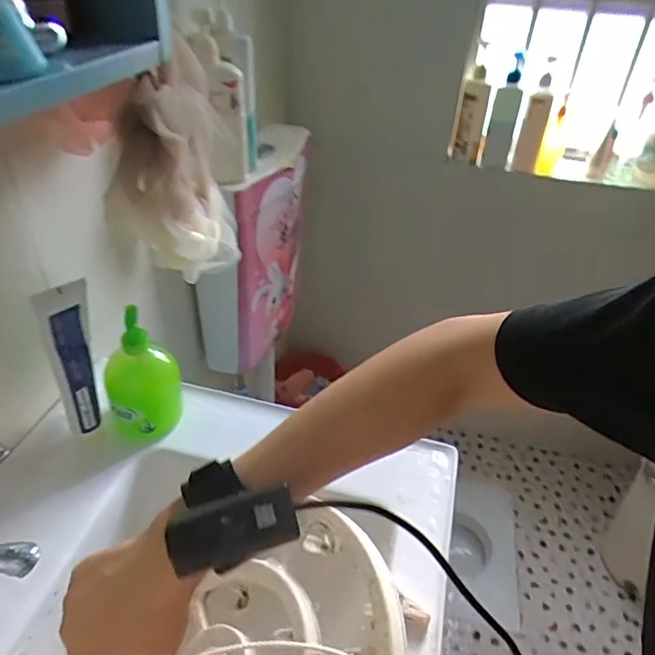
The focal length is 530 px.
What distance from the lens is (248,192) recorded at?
803 mm

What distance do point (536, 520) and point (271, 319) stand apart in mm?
974

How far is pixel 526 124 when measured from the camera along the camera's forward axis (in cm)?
118.2

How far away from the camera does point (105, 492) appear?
0.556m

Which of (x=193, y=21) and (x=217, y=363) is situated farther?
(x=217, y=363)

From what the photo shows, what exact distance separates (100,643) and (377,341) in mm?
1307

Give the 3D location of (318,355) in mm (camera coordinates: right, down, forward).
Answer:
(-28, 89, 1660)

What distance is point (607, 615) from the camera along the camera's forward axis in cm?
127.8

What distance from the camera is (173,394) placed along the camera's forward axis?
63.9 centimetres

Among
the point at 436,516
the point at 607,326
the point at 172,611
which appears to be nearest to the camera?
the point at 607,326

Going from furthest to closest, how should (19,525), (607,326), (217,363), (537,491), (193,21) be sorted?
1. (537,491)
2. (217,363)
3. (193,21)
4. (19,525)
5. (607,326)

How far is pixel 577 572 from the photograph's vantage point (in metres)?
1.358

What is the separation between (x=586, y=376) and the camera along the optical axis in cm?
29.9

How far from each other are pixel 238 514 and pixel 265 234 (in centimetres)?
67.5

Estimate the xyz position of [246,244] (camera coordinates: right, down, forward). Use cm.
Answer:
(-13.3, -13.7, 88.0)

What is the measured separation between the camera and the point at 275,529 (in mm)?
292

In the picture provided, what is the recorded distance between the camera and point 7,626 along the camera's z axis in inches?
18.32

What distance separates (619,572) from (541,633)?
0.272 metres

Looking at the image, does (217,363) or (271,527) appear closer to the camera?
(271,527)

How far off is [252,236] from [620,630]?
1.242 metres

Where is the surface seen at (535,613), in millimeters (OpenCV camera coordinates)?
(503, 691, 1285)

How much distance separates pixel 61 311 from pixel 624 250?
130.5cm

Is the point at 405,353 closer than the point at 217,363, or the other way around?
the point at 405,353
